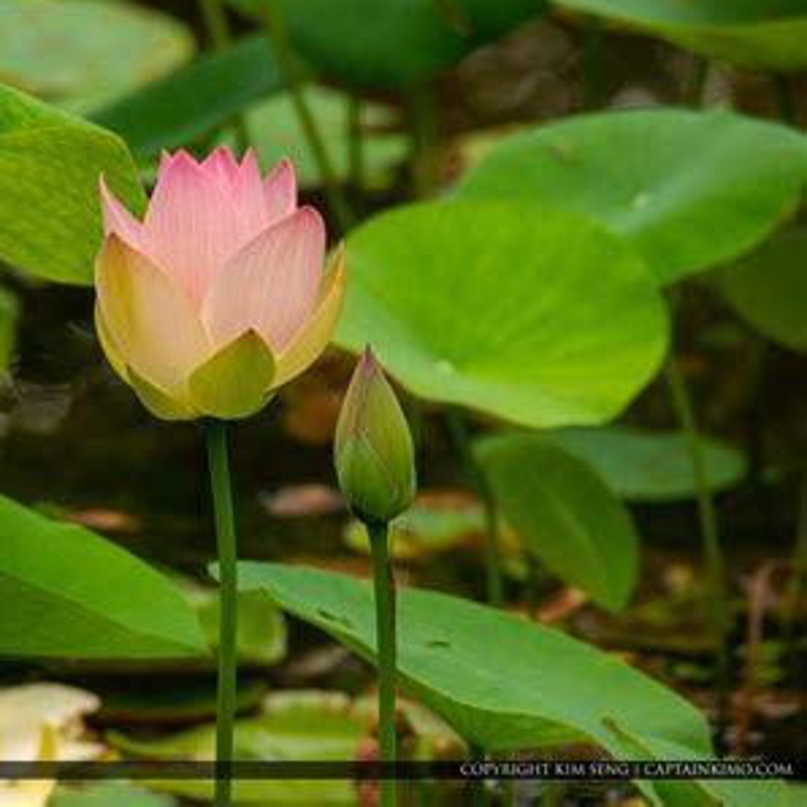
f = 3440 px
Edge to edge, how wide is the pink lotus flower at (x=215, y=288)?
About 0.4 ft.
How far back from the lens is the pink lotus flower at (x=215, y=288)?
About 5.8 ft.
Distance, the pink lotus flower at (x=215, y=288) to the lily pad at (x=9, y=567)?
About 0.9 ft.
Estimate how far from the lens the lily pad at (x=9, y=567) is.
About 6.4 ft.
